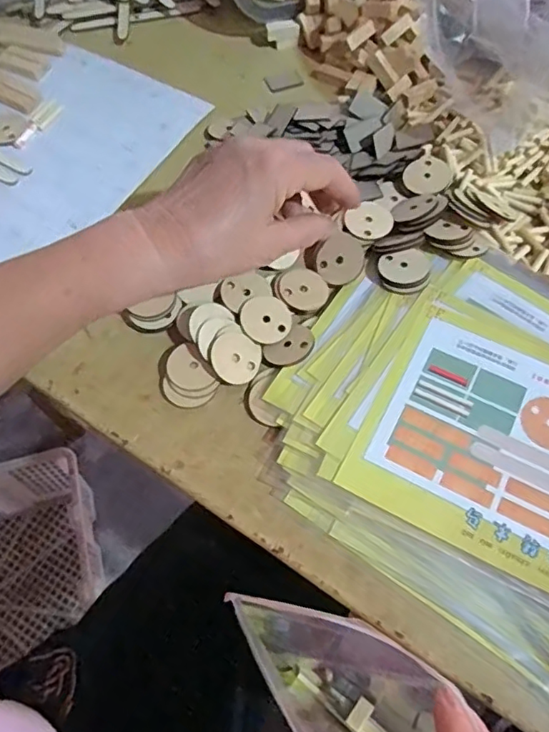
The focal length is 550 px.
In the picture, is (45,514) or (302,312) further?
(45,514)

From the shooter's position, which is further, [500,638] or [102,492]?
[102,492]

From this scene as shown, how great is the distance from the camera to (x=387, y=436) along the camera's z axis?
1.085ft

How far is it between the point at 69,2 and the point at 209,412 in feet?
1.491

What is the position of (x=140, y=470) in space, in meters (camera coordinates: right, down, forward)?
(-0.258, 0.200, 1.065)

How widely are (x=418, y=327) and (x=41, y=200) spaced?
0.308 metres

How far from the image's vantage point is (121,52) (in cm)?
51.7

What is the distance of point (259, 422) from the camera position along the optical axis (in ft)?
1.152

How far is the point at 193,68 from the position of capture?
1.662ft

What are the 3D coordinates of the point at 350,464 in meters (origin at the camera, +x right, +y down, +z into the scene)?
(0.045, 0.058, 0.324)

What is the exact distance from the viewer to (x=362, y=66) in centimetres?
48.2

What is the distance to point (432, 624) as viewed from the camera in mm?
301

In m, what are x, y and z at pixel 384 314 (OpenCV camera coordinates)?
(0.074, -0.035, 0.375)

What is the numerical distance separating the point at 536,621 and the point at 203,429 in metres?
0.214

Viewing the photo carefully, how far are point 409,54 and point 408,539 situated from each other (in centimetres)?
39.8

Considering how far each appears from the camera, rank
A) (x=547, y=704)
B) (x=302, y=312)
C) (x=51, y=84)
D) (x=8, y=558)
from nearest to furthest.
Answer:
(x=547, y=704) → (x=302, y=312) → (x=51, y=84) → (x=8, y=558)

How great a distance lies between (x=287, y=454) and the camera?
1.103ft

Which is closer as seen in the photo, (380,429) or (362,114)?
(380,429)

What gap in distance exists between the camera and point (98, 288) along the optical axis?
299 mm

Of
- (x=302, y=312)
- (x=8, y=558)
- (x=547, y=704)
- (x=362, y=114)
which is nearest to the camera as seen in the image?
(x=547, y=704)

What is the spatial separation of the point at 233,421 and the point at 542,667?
0.705 feet

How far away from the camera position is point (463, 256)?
1.275 ft

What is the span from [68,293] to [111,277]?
0.079ft
